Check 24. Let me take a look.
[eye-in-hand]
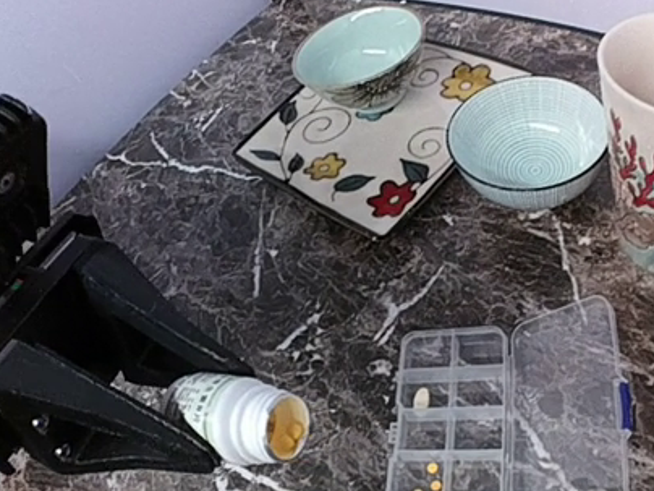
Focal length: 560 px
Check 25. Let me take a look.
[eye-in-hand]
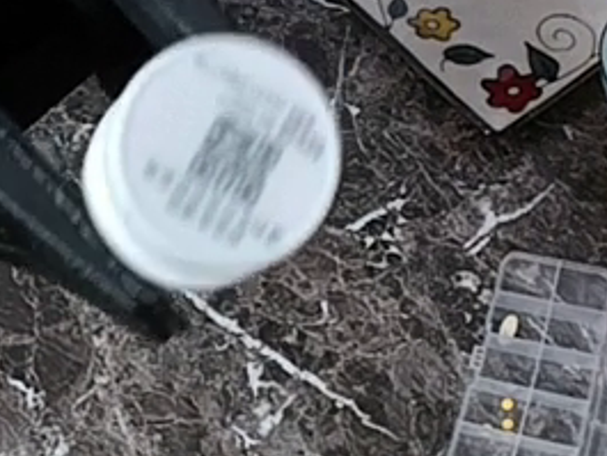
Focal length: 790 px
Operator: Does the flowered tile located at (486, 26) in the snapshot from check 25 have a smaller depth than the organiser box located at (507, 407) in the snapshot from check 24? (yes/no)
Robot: no
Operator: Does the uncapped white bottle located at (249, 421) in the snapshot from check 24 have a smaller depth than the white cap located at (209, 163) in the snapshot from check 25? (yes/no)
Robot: no
